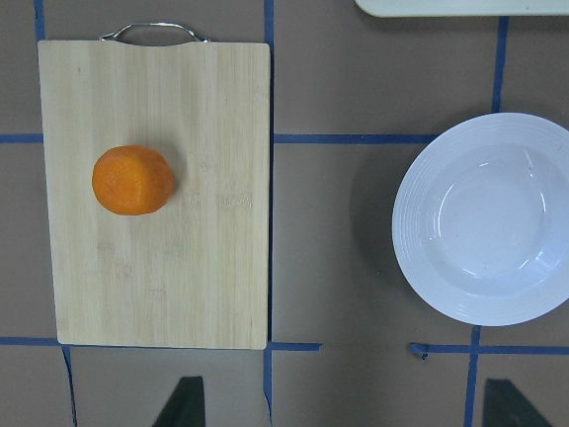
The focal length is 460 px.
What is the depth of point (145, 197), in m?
0.436
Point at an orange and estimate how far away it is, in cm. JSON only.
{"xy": [131, 178], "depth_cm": 43.0}
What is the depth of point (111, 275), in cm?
51.9
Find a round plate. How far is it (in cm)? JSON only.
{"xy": [501, 214], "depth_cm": 49.5}
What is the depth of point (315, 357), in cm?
53.8
